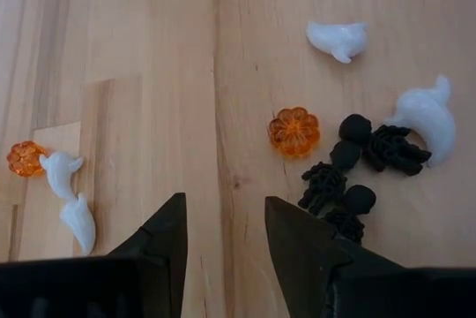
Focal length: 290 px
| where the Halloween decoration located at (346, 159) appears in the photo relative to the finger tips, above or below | Above |
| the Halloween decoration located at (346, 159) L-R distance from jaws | Right: 1.8 in |
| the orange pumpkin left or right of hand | Right |
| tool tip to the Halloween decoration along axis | 0.6 in |
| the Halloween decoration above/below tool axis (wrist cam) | Up: 0.6 in |
